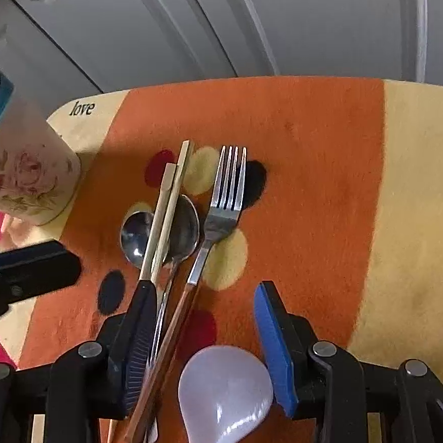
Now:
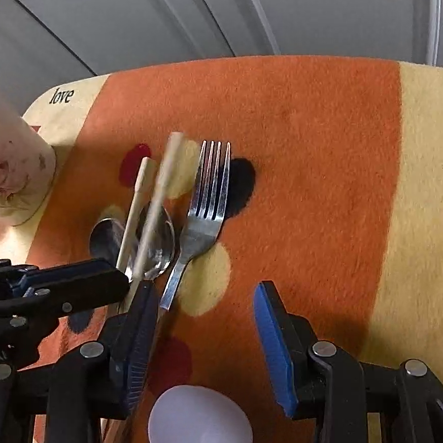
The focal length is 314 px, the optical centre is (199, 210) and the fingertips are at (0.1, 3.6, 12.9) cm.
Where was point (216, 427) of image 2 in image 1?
[241, 384]
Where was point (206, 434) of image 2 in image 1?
[232, 391]
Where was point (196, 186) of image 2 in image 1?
[217, 183]
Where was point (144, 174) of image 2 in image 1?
[167, 176]
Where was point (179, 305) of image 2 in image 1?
[205, 281]
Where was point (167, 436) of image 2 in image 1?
[195, 397]
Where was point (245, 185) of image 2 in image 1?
[258, 182]
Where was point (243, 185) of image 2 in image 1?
[256, 182]
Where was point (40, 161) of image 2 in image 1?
[68, 165]
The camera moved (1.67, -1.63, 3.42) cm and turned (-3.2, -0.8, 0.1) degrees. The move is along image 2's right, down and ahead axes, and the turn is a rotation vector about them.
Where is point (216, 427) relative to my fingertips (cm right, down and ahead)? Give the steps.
Same point in image 1: (241, 384)
Lens distortion: too large to triangulate
Estimated depth: about 12.1 cm
Right of the camera: about 0.8 cm
Down from the camera: about 10.1 cm
From the fingertips = (right, down, depth) - fingertips = (0.8, 10.1, 12.1) - (0.1, 3.6, 12.9) = (0.7, 6.5, -0.8) cm
Would the fingertips close on that exact spot? no
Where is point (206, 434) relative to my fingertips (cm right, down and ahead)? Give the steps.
Same point in image 1: (232, 391)
Lens distortion: too large to triangulate
Estimated depth: about 12.2 cm
Right of the camera: about 0.4 cm
Down from the camera: about 10.7 cm
From the fingertips = (right, down, depth) - fingertips = (0.4, 10.7, 12.2) - (0.1, 3.6, 12.9) = (0.3, 7.1, -0.7) cm
Would the fingertips close on that exact spot? no
